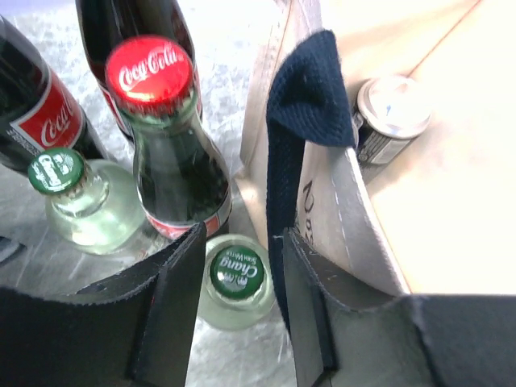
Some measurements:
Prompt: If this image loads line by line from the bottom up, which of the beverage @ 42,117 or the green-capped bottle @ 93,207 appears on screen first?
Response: The green-capped bottle.

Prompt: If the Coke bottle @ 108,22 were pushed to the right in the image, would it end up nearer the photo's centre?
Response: Yes.

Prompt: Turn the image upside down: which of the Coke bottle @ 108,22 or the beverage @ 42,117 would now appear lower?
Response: The Coke bottle.

